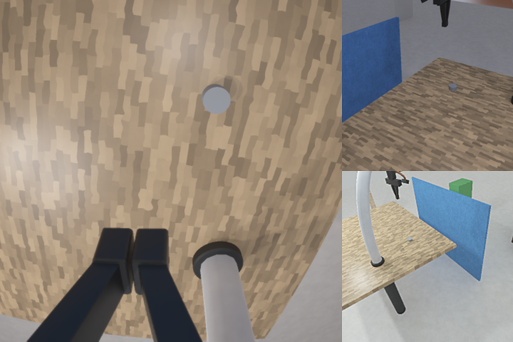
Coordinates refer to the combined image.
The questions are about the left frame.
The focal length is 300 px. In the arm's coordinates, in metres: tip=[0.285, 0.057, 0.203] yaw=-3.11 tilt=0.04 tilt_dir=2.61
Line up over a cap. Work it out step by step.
Cap: pixel (216, 98)
Where the gripper would land: (158, 77)
Offset right in the image ≈ 0.071 m
Offset up in the image ≈ -0.024 m
Image right, in the arm's axes = (cos(yaw), sin(yaw)) = (cos(-3.11), sin(-3.11)) = (-1.000, -0.032)
Image up, in the arm's axes = (-sin(yaw), cos(yaw)) = (0.032, -1.000)
Move = offset right * image right + offset up * image up = 0.071 * (-1.000, -0.032) + (-0.024) * (0.032, -1.000) = (-0.072, 0.022) m
Target = tip + move = (0.285, 0.057) + (-0.072, 0.022) = (0.213, 0.079) m
Distance to move = sqrt((-0.072)^2 + 0.022^2) = 0.075 m
Already lined up (within 0.02 m)? 0.075 >= 0.02, so no
